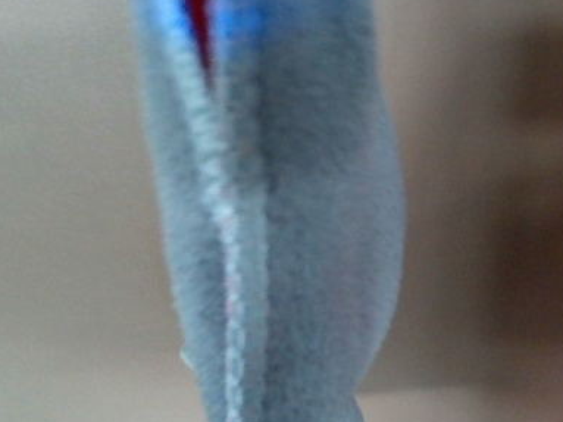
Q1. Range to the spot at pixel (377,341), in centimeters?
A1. roughly 15.5 centimeters

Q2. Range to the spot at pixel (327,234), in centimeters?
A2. roughly 13.0 centimeters

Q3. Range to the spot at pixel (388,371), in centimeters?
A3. roughly 26.6 centimeters

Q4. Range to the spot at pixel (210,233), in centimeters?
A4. roughly 12.8 centimeters

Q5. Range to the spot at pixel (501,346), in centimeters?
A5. roughly 25.0 centimeters

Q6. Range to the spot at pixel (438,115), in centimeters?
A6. roughly 21.7 centimeters

